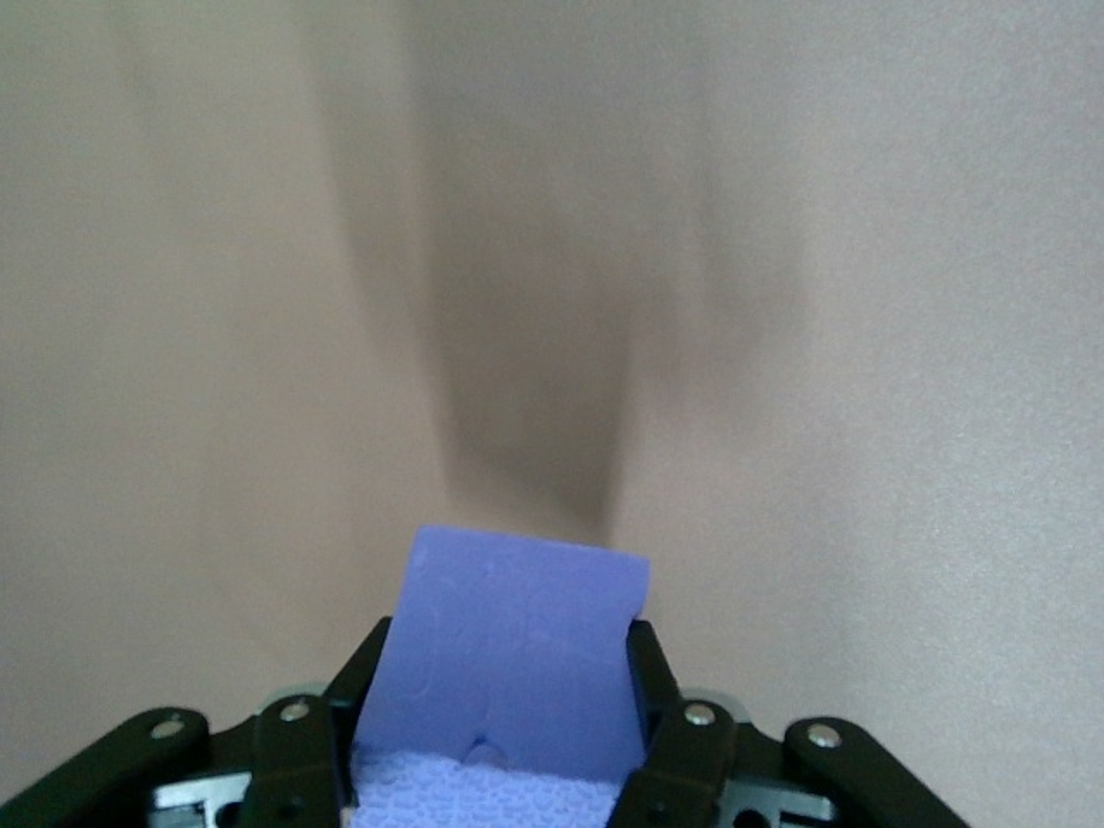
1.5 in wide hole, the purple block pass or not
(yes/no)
no
